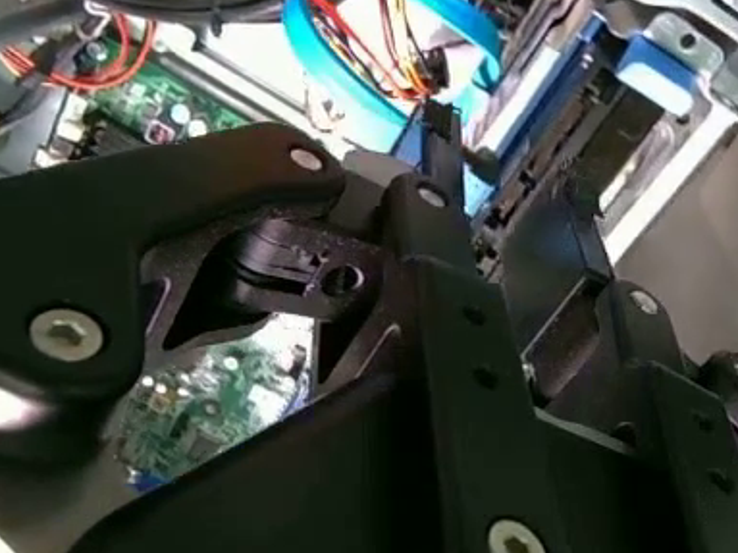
sensor-to-surface at (627, 322) distance (centimetres) = 11.0
sensor-to-surface at (264, 199) distance (centimetres) = 10.0
sensor-to-surface at (621, 376) distance (centimetres) = 10.2
sensor-to-surface at (106, 147) distance (centimetres) = 34.5
